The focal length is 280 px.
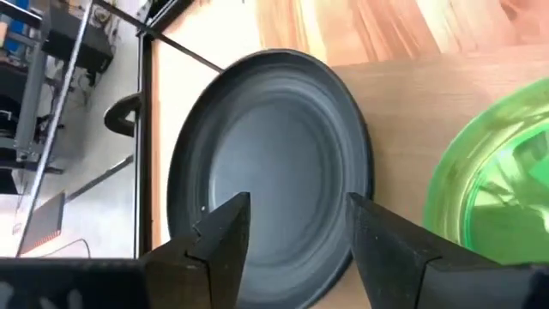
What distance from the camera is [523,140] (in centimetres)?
13.9

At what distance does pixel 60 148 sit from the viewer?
360.9 cm

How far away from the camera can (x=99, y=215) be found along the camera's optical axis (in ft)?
7.19

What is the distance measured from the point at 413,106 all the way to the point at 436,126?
0.067 ft

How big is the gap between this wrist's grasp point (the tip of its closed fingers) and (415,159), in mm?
102

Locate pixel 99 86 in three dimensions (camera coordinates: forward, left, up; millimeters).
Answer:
(3283, 2106, 846)

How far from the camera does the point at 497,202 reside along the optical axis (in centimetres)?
14.3

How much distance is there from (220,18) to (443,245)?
1.474 feet

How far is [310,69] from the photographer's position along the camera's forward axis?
0.685 ft

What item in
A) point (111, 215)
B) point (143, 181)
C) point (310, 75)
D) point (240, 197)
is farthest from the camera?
point (111, 215)

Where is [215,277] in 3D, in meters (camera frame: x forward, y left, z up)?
(0.061, 0.013, -0.027)

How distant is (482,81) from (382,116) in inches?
2.31

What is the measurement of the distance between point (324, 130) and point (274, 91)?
0.218 feet

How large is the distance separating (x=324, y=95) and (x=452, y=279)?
0.555ft

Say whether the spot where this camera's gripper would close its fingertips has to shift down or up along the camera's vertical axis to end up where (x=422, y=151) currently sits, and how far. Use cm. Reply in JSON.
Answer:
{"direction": "up", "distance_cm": 2.3}

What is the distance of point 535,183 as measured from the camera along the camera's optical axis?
5.39 inches

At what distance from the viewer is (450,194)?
0.494 ft

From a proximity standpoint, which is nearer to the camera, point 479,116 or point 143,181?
point 479,116

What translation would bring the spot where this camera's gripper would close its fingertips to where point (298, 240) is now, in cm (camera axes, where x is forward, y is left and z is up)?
(8.3, -0.5, -3.9)

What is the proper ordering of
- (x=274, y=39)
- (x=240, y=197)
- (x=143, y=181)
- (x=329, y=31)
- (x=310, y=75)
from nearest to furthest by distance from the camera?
(x=240, y=197), (x=310, y=75), (x=329, y=31), (x=274, y=39), (x=143, y=181)

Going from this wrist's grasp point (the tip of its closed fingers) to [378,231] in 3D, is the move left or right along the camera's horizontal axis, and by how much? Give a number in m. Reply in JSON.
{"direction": "right", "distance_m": 0.019}

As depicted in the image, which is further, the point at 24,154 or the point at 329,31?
the point at 24,154

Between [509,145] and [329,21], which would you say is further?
[329,21]

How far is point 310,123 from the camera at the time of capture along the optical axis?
217 mm

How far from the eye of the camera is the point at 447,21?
0.22 metres

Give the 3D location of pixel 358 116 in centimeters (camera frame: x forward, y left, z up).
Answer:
(17.2, -5.1, 2.5)

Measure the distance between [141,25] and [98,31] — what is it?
4118mm
